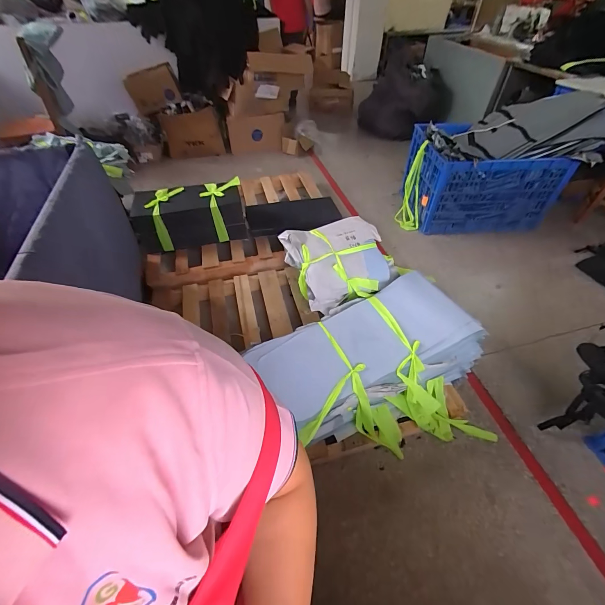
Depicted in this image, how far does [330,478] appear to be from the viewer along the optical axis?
1.111 meters

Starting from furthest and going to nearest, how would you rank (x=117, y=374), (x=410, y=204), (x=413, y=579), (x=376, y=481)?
(x=410, y=204), (x=376, y=481), (x=413, y=579), (x=117, y=374)

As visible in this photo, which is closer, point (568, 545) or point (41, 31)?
point (568, 545)

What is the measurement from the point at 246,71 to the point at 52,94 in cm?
130.8

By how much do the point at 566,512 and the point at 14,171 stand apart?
2.380m

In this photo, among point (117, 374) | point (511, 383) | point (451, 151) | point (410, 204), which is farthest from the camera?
point (410, 204)

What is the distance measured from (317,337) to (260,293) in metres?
0.555

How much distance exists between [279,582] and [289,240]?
1.242 metres

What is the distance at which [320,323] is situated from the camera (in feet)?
4.083

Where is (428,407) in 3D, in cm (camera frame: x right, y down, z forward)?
(43.2, 36.1, 106.0)

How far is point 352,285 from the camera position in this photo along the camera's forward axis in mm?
1342

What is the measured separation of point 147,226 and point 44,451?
5.841ft

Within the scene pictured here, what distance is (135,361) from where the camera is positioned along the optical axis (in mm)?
163

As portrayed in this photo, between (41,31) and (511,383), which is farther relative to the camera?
(41,31)

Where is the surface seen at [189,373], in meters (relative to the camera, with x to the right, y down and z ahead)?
(-0.067, 0.042, 0.184)

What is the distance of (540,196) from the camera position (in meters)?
1.903

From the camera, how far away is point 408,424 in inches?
45.17

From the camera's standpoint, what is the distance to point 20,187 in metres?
1.304

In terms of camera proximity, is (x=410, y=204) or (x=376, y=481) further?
(x=410, y=204)

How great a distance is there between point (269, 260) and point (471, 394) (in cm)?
117.2

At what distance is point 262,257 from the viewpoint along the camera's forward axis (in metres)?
1.742

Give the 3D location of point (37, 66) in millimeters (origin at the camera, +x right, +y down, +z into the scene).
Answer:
(-1593, -1423, 1861)

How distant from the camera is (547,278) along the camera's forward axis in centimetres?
175.1
